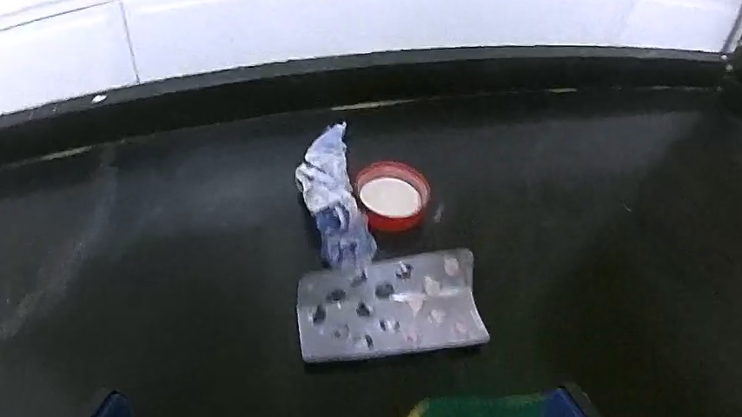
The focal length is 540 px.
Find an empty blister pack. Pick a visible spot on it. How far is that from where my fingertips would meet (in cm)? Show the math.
Where the fingertips would meet: pixel (330, 382), depth ~ 13.1 cm
Empty blister pack: pixel (390, 307), depth ~ 31.2 cm
Ahead = object depth - fingertip depth = 31.2 - 13.1 = 18.1 cm
Right of the fingertips ~ 3.5 cm
Down from the fingertips ~ 0.3 cm
Distance = sqrt(ahead**2 + right**2 + down**2) = sqrt(18.1**2 + 3.5**2 + 0.3**2) = 18.4 cm
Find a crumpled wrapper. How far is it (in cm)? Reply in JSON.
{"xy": [335, 207], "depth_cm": 33.3}
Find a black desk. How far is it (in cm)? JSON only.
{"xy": [69, 307], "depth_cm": 30.9}
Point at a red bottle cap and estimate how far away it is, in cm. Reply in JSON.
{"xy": [392, 198], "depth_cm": 36.0}
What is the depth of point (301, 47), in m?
0.394
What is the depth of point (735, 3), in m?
0.424
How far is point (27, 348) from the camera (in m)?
0.289
